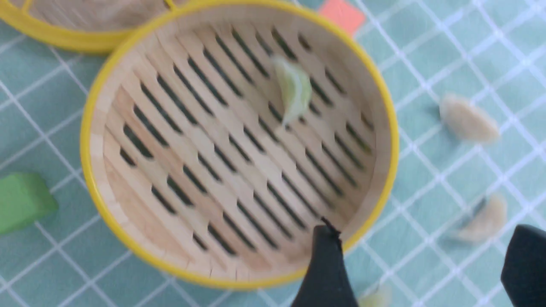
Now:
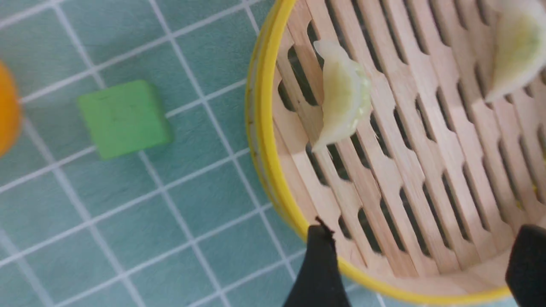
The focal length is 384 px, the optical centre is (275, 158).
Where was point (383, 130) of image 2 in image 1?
[211, 164]
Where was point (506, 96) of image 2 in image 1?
[300, 119]
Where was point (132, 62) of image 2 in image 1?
[16, 158]
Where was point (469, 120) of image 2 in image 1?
[276, 142]
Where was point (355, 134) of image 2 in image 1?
[189, 171]
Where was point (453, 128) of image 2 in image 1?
[265, 151]
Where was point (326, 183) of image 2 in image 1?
[175, 212]
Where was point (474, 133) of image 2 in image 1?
[283, 150]
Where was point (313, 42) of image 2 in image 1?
[140, 117]
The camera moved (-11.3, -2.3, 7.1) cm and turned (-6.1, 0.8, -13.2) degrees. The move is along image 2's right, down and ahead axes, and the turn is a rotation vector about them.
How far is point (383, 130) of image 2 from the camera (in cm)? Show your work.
Same point in image 1: (211, 164)
Lens distortion: small
Without the rotation = (211, 164) rotated by (6.1, -0.8, 13.2) degrees = (210, 108)
Shift in x = 210 − 383 = -173 px
Pixels from centre = 210 − 275 = -65 px
Depth = (focal length × move right − pixels from centre × move ahead) ÷ shift = (384 × (-11.3) − (-65) × 7.1) ÷ (-173) = (-4339.2 − (-461.5)) ÷ (-173) = -3877.7 ÷ (-173) = 22.4 cm
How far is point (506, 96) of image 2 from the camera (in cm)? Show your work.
Same point in image 1: (300, 119)
Lens distortion: small
Without the rotation = (300, 119) rotated by (6.1, -0.8, 13.2) degrees = (308, 84)
Shift in x = 308 − 506 = -198 px
Pixels from centre = 308 − 275 = 33 px
Depth = (focal length × move right − pixels from centre × move ahead) ÷ shift = (384 × (-11.3) − 33 × 7.1) ÷ (-198) = (-4339.2 − 234.3) ÷ (-198) = -4573.5 ÷ (-198) = 23.1 cm
